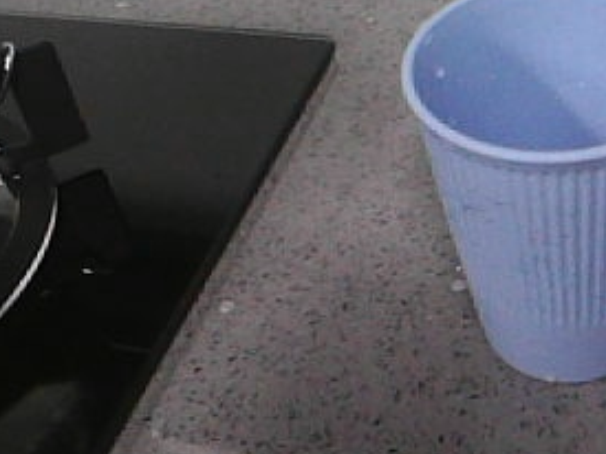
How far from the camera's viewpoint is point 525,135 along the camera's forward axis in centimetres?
33.6

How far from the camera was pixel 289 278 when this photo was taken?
0.391 m

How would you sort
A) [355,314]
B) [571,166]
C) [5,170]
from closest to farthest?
[571,166], [355,314], [5,170]

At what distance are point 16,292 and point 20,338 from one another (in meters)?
0.018

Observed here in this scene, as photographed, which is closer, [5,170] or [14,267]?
[14,267]

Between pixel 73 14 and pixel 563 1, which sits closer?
pixel 563 1

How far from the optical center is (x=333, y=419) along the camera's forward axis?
13.53 inches

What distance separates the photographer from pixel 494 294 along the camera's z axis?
1.020ft

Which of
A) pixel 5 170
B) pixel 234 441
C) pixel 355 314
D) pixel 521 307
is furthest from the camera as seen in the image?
pixel 5 170

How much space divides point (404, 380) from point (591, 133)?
0.099 meters

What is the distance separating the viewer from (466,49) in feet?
1.018

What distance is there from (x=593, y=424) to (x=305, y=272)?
0.119m

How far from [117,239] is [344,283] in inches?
3.57

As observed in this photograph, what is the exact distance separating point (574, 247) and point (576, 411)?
72 mm

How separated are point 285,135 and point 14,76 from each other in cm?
10.6

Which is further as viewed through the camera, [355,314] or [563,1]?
[355,314]

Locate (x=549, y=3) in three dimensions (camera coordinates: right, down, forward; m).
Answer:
(0.073, -0.066, 0.311)

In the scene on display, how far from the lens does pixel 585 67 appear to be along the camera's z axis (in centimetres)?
31.8

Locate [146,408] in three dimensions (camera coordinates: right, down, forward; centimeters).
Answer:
(-5.0, 5.9, 36.2)

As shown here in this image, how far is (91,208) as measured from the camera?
0.430m

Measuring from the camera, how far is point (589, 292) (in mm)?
294

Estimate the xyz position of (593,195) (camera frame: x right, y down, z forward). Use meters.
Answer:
(0.072, -0.008, 0.261)

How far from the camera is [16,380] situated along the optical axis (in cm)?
37.4
